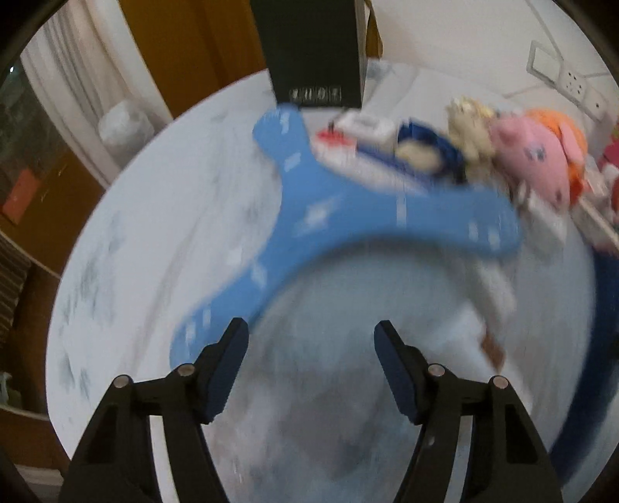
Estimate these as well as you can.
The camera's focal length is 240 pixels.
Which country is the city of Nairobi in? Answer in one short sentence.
Nairobi is in Kenya.
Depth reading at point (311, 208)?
Close to 0.155 m.
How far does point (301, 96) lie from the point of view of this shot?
Around 0.247 m.
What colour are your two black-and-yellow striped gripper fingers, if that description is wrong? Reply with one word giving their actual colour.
Black
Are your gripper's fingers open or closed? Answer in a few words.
Open, with a wide gap
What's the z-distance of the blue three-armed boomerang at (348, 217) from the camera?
I'd say 0.143 m.
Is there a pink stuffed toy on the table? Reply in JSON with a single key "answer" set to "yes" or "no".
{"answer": "yes"}
